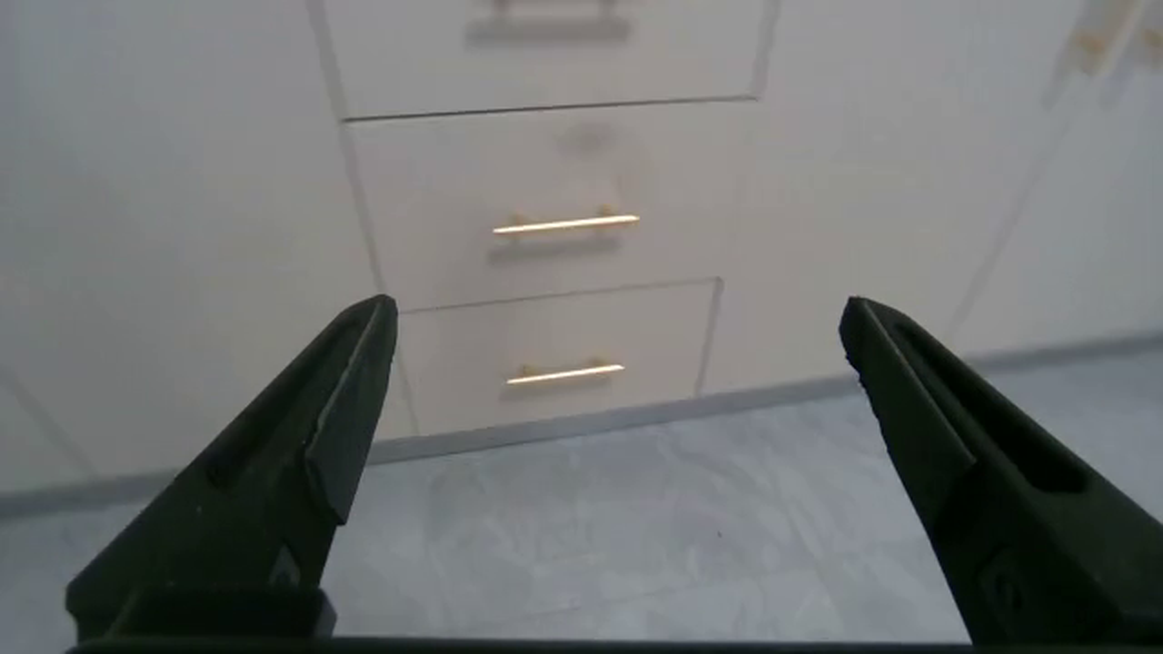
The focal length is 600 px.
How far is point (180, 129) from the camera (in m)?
0.526
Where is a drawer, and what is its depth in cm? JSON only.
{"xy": [469, 346], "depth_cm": 77.4}
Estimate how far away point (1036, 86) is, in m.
0.710
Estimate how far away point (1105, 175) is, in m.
0.839
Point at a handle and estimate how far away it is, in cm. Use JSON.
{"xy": [600, 366], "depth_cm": 86.1}
